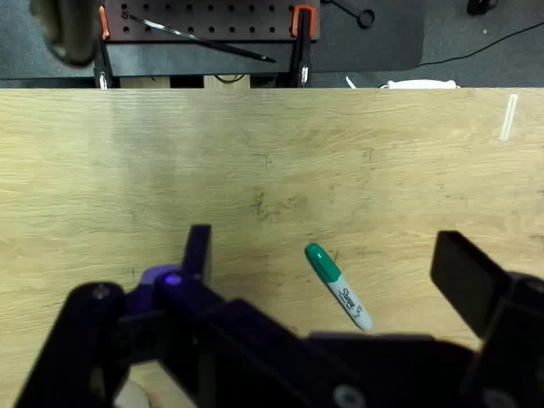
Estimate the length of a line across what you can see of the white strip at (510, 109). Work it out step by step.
Real size ≈ 5.9 cm
Endpoints: (503, 141), (514, 93)
Size in the image = √((514 - 503)² + (141 - 93)²) = 49 px
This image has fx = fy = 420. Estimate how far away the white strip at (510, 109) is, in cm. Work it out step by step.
Depth = focal length × real size / size in the image = 420 × 5.9 / 49 = 50.6 cm
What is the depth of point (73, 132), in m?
0.432
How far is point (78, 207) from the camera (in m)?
0.446
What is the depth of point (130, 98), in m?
0.436
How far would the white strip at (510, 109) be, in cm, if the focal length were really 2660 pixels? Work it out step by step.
Depth = focal length × real size / size in the image = 2660 × 5.9 / 49 = 320.3 cm
